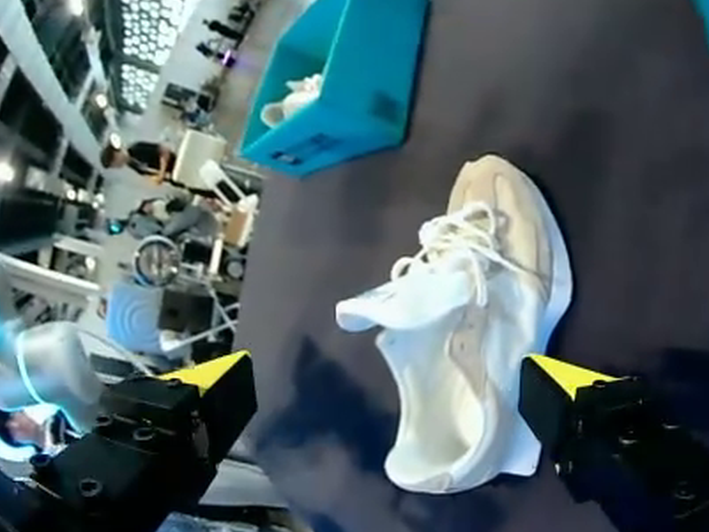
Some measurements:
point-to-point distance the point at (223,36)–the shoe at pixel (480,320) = 310.8 in
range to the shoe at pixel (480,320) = 9.1 in
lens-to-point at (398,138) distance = 19.3 in
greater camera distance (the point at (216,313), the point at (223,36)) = the point at (223,36)
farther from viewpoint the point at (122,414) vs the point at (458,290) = the point at (458,290)
